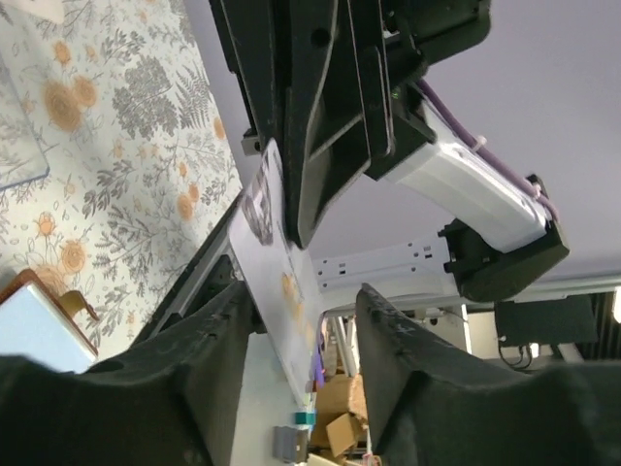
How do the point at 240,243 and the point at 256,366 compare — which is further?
the point at 256,366

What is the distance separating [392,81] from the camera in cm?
26.9

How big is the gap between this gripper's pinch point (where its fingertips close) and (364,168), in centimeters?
7.7

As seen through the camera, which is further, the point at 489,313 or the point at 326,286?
the point at 489,313

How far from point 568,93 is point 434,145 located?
51.7 cm

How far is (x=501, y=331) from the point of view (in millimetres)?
1040

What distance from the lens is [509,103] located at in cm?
70.0

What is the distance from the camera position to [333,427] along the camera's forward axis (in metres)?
3.474

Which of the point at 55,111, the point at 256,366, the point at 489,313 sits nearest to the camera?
the point at 55,111

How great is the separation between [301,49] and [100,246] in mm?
334

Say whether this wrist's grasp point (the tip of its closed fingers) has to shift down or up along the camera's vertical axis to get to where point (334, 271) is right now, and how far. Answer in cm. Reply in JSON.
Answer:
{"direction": "down", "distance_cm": 2.8}

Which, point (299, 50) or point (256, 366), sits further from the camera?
point (256, 366)

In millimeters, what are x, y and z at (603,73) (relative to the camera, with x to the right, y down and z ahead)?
(462, -252, 659)

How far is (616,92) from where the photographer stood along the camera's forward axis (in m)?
0.668

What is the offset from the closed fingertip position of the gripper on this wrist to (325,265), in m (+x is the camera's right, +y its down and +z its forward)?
(0.023, 0.021, 0.382)

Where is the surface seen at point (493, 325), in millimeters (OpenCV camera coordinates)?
(475, 241, 1080)

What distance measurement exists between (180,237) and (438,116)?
370mm

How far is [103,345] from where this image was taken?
39.4 centimetres

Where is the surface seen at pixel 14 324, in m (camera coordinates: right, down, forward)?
(-0.210, 0.065, 0.290)

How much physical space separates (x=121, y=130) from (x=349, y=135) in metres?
0.365

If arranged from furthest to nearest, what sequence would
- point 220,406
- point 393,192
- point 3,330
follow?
1. point 393,192
2. point 3,330
3. point 220,406

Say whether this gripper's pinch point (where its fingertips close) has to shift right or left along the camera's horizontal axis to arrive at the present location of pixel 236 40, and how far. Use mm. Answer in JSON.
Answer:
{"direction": "left", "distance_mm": 26}

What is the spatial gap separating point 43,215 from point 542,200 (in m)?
0.464

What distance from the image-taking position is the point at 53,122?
37.4 cm

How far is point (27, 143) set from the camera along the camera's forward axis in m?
0.343

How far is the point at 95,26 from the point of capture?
1.476 ft

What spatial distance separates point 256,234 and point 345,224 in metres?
0.753
